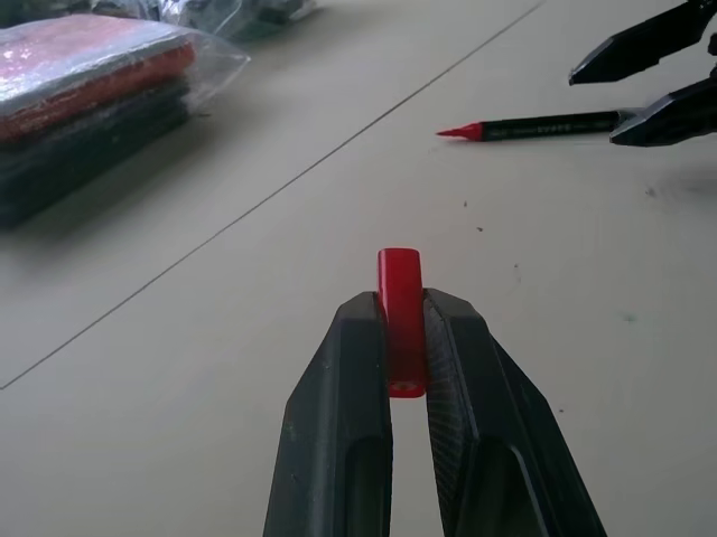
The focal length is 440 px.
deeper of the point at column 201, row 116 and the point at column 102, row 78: the point at column 201, row 116
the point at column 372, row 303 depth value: 9 cm
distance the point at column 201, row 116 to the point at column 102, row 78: 8 cm
